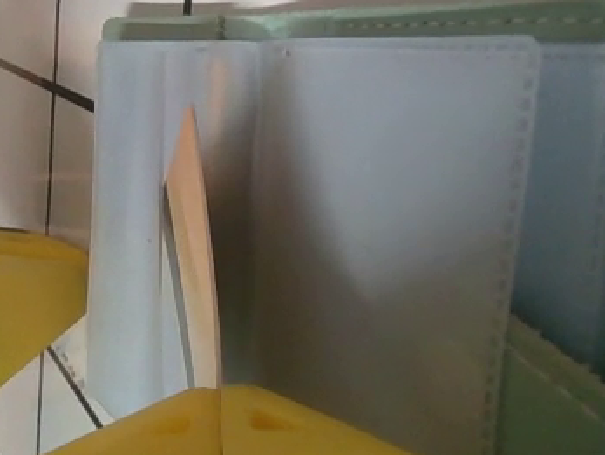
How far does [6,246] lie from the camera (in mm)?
209

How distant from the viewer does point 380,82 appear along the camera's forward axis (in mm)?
96

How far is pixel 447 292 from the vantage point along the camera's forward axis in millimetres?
89

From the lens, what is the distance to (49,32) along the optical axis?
241mm

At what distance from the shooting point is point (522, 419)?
0.266ft

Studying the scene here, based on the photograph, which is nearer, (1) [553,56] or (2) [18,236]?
(1) [553,56]

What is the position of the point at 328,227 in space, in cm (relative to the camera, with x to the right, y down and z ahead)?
(0.4, 0.0, 10.6)

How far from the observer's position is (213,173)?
129 mm

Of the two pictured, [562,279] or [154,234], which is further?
[154,234]

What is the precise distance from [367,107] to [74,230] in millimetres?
158

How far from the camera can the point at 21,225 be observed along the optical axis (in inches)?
11.16

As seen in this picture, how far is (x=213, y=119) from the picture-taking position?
12.9 centimetres

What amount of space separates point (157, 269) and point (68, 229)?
0.10 m

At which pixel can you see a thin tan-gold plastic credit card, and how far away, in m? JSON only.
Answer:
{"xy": [194, 251], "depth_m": 0.119}

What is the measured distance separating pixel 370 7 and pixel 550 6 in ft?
0.10

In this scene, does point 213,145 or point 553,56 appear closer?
point 553,56

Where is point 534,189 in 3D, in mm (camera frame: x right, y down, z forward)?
(27, -5, 85)
